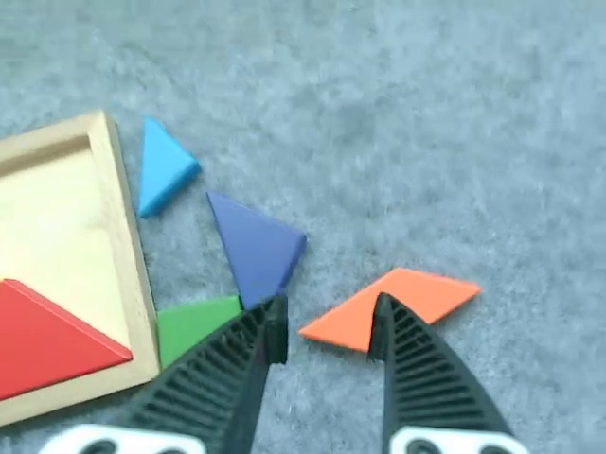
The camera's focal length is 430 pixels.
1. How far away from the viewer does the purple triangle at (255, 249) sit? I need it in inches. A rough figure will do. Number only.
7
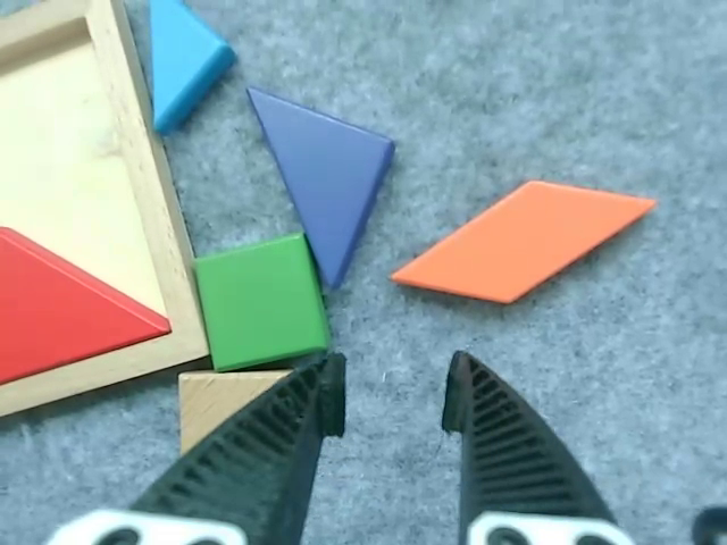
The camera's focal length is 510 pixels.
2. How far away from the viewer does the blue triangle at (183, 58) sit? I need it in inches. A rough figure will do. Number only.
6
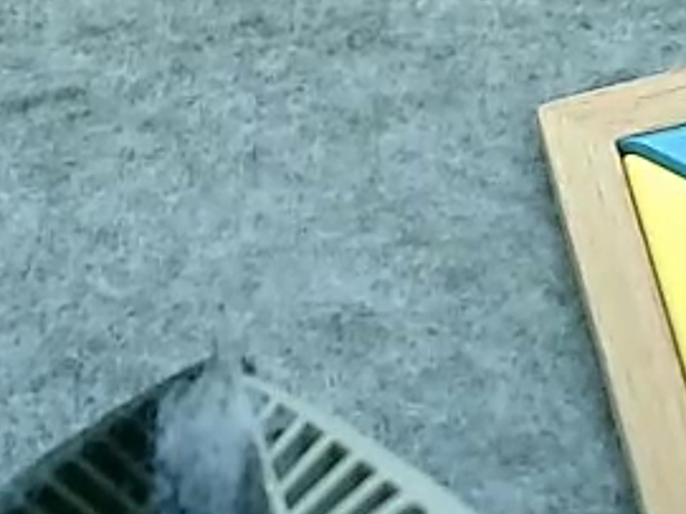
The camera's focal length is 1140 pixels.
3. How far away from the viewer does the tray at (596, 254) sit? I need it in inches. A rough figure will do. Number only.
7
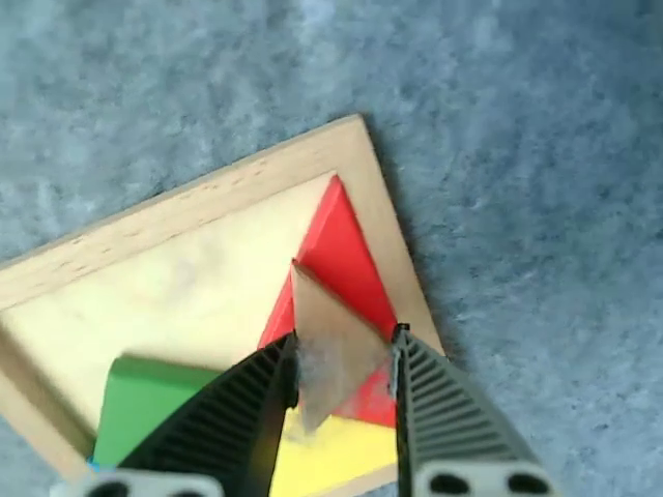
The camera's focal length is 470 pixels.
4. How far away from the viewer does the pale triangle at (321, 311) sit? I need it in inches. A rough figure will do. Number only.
5
